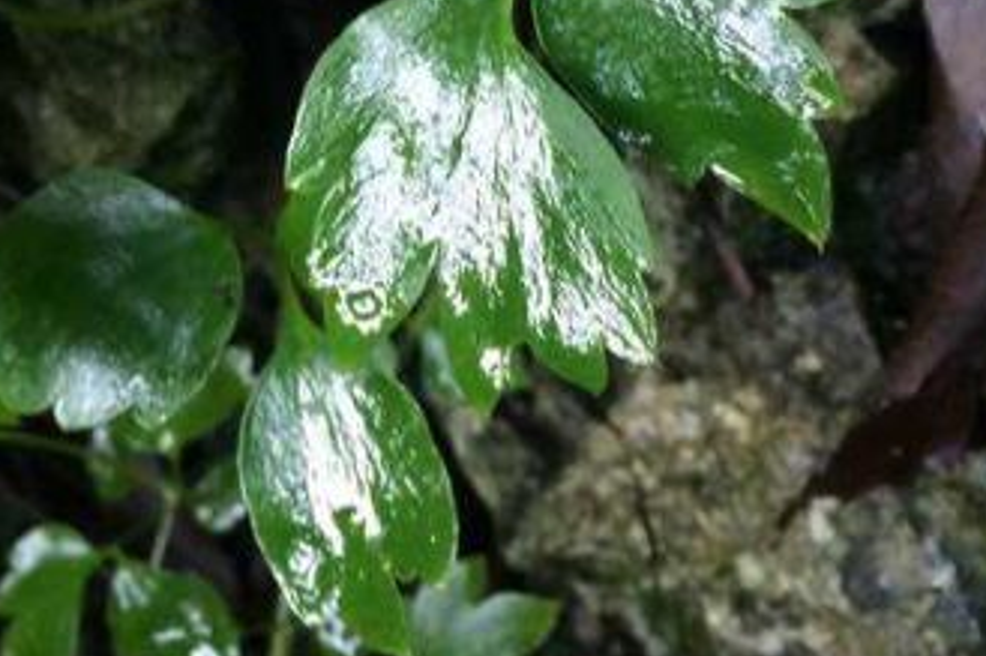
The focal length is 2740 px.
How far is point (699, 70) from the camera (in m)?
0.340
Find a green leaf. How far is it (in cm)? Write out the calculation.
Position in the image: (466, 196)
Edge pixels: (343, 34), (603, 381)
Size in the image = √((603 - 343)² + (381 - 34)²) = 434 px
True size ≈ 5.4 cm
Depth = focal length × true size / size in the image = 2740 × 5.4 / 434 = 34.1 cm
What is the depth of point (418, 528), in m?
0.363
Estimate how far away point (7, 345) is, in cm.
39.0
